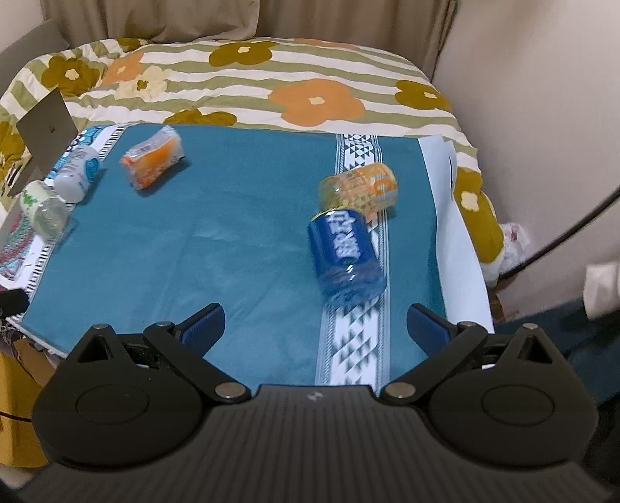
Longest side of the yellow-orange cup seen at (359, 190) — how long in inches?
3.7in
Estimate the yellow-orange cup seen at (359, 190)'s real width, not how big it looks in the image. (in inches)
2.2in
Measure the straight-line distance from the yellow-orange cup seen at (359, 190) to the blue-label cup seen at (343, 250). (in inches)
3.2in
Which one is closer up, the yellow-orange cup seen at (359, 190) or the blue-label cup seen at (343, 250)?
The blue-label cup
